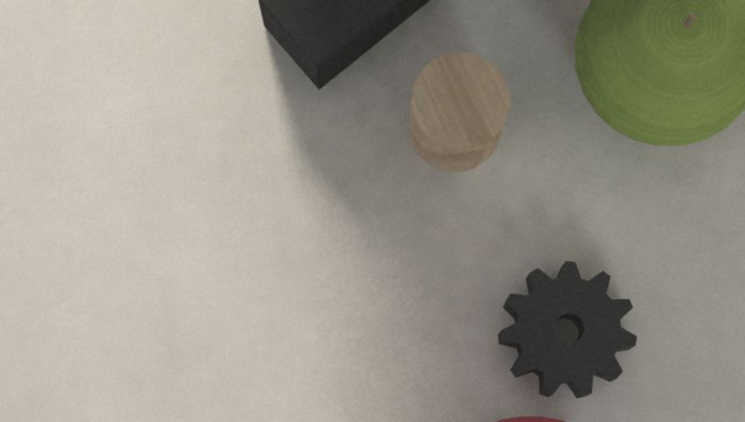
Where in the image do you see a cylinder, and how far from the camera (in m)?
(458, 112), 0.579 m

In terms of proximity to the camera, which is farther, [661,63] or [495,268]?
[495,268]

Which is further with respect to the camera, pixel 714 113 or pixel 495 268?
pixel 495 268

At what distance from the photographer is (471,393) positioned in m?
0.601

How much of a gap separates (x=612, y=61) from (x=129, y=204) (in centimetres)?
21.2

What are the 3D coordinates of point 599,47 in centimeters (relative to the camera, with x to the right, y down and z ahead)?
(9.0, -6.5, 57.2)

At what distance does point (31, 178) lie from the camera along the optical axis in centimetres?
62.0

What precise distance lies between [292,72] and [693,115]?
174 millimetres

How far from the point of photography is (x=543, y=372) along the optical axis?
1.923 ft

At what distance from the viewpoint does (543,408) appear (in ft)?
1.969

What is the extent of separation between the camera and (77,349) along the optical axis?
605 mm

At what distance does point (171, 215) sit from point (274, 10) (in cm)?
9.8

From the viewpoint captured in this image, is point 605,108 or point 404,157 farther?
point 404,157

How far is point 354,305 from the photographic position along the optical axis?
609 millimetres

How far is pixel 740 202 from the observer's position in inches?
24.31

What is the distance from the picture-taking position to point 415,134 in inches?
23.56

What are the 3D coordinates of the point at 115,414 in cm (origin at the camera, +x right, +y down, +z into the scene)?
(-10.7, 8.4, 60.0)

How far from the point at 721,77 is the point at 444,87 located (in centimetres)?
10.8
